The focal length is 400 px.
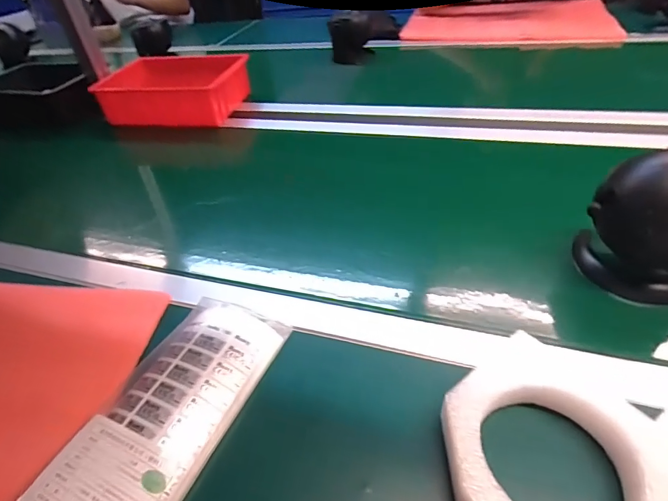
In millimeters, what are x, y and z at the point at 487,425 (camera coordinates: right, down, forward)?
(128, 148, 349)

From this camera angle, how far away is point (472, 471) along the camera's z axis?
0.278 metres

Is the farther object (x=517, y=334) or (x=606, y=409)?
(x=517, y=334)

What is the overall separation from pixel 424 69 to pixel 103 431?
3.734 ft

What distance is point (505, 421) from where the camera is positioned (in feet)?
1.136

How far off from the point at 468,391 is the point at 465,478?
0.063 m

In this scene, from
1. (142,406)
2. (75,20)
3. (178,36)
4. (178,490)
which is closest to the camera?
(178,490)

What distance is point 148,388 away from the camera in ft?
1.135

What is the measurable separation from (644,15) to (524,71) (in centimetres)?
28.8

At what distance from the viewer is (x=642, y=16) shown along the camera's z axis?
110.2 centimetres

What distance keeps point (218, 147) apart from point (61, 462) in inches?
28.29

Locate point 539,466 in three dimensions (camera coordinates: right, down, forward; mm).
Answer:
(161, 172, 331)

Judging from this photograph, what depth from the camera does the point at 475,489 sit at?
0.269 meters

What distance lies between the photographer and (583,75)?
45.69 inches

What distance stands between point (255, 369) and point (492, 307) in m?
0.250

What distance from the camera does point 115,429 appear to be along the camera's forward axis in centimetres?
31.4

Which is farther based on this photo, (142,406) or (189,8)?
(189,8)

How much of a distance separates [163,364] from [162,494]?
110mm

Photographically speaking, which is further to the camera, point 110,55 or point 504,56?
point 110,55

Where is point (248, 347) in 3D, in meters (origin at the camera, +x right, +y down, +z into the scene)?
(-0.084, 0.093, 0.381)

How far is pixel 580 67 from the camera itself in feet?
3.787

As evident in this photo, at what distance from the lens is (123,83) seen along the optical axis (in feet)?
2.799

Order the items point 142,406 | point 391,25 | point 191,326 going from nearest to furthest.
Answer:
1. point 142,406
2. point 191,326
3. point 391,25
